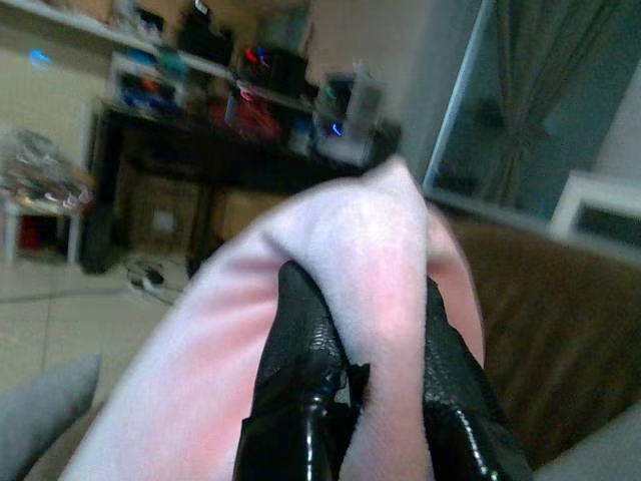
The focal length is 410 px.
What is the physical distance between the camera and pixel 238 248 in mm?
126

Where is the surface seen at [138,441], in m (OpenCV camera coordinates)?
(-0.048, 0.053, 0.106)

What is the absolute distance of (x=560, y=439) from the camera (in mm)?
463

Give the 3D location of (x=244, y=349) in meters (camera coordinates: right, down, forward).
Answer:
(-0.021, 0.029, 0.107)

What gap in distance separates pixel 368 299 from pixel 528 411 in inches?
21.11

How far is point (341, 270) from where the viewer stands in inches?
2.63

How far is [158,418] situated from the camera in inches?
4.09

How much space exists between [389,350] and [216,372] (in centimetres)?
6.2

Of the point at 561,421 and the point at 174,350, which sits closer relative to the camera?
the point at 174,350

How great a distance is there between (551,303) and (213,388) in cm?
55.7

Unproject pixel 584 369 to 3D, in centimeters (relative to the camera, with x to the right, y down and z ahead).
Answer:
(30.7, 15.6, 48.2)

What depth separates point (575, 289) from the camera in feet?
1.786

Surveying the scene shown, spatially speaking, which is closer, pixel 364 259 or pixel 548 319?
pixel 364 259

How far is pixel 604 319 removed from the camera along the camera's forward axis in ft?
1.655

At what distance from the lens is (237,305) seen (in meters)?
0.118

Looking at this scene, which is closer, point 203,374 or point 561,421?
point 203,374

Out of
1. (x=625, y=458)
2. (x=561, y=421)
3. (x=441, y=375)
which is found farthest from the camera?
(x=561, y=421)

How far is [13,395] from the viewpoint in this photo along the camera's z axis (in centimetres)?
48.0

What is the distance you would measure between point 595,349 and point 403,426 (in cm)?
54.4

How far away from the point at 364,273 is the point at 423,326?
12 millimetres

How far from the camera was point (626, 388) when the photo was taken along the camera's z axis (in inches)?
17.74

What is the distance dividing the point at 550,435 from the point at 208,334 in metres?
0.503

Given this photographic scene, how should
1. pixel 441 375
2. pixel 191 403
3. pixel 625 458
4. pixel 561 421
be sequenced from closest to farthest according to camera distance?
pixel 441 375
pixel 191 403
pixel 625 458
pixel 561 421
